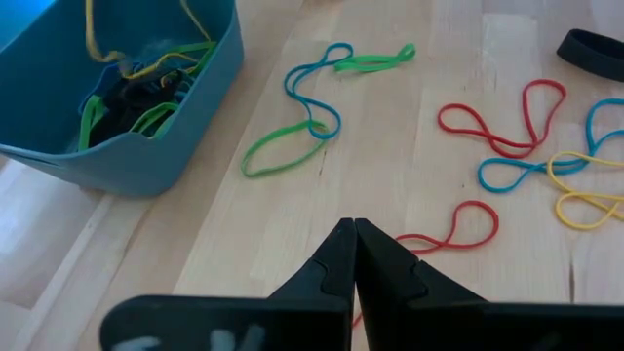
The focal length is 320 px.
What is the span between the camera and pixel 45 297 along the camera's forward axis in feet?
0.705

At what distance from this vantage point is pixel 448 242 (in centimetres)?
20.2

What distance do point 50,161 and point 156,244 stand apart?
0.082 meters

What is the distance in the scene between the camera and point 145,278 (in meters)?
0.214

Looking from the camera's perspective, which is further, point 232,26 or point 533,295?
point 232,26

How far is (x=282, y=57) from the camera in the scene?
31.1 centimetres

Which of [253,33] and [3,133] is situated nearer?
[3,133]

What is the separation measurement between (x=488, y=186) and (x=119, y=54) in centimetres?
35.4

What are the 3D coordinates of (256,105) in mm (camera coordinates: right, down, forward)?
(-52, -65, 282)

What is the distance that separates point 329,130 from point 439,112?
0.090 m

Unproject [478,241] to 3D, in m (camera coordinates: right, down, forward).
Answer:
(0.104, 0.040, 0.200)

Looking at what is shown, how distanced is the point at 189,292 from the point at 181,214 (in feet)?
0.194

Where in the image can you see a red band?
[463, 229]

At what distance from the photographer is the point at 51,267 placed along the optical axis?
226mm

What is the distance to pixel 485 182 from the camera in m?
0.218

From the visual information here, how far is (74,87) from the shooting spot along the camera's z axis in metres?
0.279

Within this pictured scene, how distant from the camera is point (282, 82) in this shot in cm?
29.3

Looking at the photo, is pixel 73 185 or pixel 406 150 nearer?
pixel 406 150
